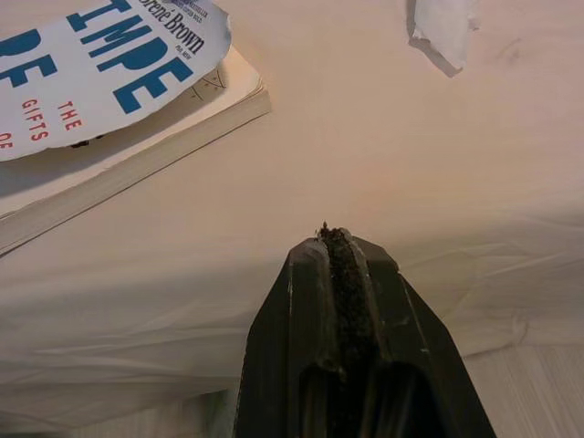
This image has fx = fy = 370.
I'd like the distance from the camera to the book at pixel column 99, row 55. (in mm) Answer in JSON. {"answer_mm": 187}
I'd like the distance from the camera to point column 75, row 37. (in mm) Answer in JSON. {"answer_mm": 199}
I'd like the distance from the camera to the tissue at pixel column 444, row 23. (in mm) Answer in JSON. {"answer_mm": 206}
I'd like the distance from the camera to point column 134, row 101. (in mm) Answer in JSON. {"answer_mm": 168}
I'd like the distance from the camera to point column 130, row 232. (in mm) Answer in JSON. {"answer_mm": 164}
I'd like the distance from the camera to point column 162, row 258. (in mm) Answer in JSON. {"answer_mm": 162}
